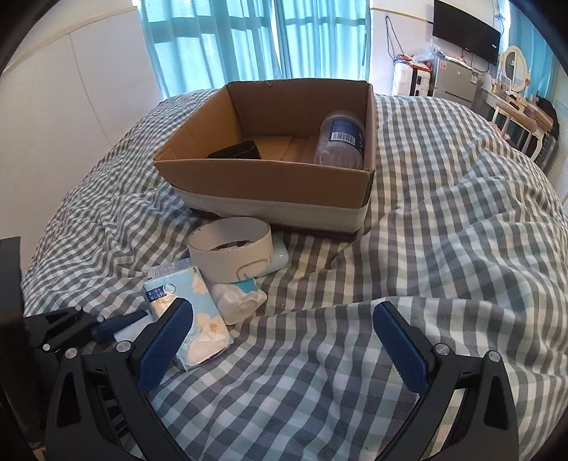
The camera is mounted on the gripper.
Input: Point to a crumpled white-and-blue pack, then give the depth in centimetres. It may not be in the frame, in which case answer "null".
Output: (x=238, y=298), 17 centimeters
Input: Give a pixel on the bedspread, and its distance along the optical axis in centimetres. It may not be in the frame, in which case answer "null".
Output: (x=444, y=231), 18 centimeters
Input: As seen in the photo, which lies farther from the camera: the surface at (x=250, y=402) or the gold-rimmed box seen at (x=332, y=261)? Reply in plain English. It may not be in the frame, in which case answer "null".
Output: null
